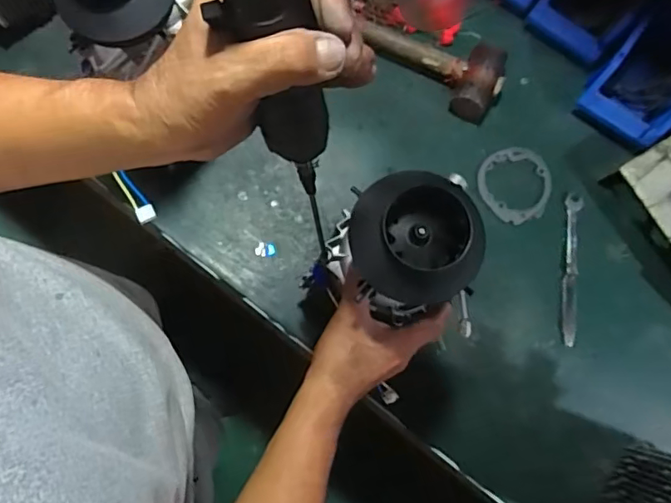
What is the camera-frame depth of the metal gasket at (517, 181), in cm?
75.3
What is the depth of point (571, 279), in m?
0.727
